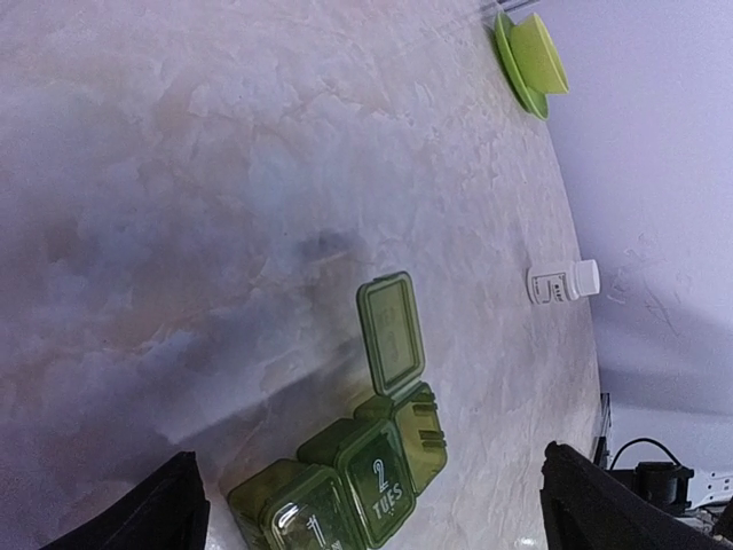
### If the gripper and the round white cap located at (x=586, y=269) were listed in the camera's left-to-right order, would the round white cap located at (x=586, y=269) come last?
yes

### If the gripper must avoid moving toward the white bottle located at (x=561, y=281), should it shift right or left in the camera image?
left

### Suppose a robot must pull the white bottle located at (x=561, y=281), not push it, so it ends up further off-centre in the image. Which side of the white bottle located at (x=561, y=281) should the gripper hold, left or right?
right

